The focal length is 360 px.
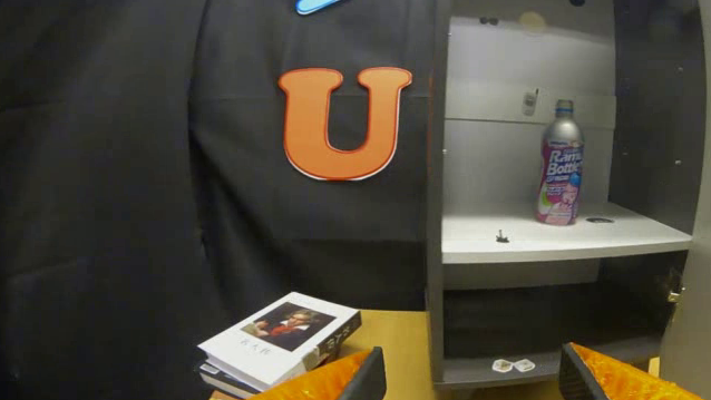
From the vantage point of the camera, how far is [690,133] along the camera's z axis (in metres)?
0.302

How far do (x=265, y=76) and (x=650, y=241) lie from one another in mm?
861

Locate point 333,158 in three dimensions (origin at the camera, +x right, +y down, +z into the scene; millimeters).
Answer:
(-52, -104, 808)

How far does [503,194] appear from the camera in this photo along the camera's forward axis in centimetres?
58.3

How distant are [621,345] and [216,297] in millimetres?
938

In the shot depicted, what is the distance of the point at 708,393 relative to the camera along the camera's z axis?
0.694 feet

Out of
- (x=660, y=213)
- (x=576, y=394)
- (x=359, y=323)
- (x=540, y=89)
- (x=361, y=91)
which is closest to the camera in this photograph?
(x=576, y=394)

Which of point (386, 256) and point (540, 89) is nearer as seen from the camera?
point (540, 89)

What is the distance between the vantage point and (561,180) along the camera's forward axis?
0.411m

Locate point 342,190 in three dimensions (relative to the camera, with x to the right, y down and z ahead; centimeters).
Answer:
(-3.0, -2.5, 81.3)

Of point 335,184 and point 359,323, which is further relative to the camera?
point 335,184

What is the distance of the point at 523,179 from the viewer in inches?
22.42

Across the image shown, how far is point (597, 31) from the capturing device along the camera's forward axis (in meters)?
0.488

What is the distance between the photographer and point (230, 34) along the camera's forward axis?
2.655 ft

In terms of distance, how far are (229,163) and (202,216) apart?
0.562 feet

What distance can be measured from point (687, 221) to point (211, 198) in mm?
999

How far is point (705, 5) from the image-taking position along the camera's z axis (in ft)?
0.718

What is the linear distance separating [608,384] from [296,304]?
599 millimetres

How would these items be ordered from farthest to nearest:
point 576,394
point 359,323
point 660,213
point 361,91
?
point 361,91
point 359,323
point 660,213
point 576,394

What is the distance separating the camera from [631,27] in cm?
42.0

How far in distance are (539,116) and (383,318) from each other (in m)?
0.598

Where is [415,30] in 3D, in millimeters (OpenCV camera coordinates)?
(108, -443, 736)

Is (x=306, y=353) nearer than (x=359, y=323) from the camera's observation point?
Yes
